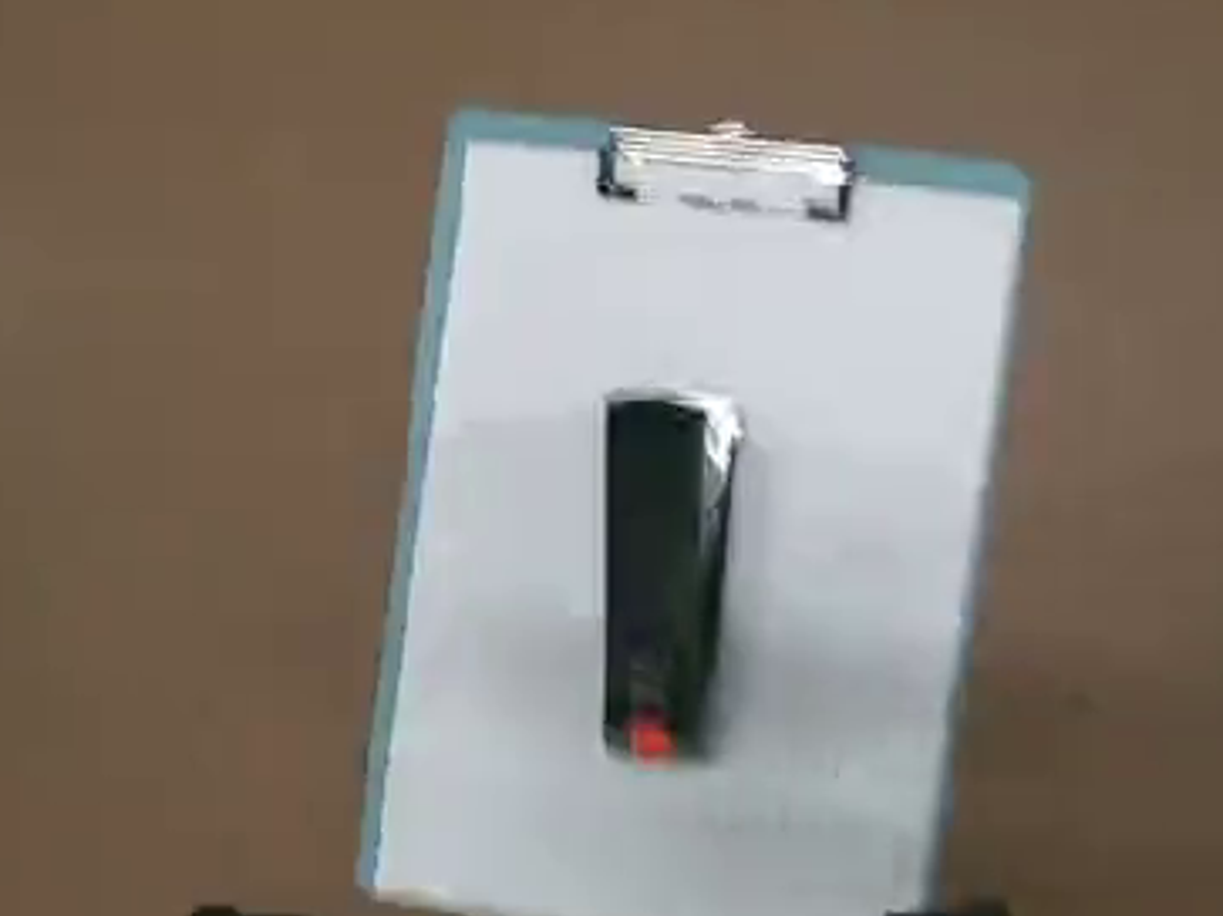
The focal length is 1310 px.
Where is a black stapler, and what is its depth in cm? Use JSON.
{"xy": [668, 580], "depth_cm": 42.2}
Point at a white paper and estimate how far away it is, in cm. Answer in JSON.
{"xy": [860, 375], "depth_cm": 48.0}
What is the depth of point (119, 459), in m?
0.520
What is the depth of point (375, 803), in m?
0.509
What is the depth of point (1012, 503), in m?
0.477
